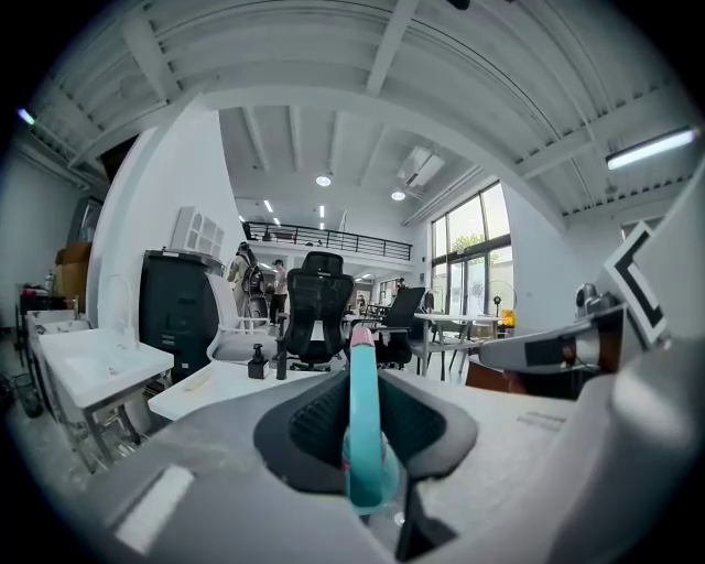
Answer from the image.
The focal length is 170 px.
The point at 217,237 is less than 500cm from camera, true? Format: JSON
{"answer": true}
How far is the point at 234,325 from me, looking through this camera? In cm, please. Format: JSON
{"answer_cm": 104}
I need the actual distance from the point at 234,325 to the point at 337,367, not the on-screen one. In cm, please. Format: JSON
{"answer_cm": 119}
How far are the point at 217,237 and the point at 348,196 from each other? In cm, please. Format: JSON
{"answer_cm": 485}
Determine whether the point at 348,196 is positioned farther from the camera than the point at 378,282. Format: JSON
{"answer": false}
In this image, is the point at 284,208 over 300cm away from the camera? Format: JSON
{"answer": true}
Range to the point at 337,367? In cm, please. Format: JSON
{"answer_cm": 178}
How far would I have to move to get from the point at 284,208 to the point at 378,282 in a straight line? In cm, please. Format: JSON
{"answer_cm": 482}
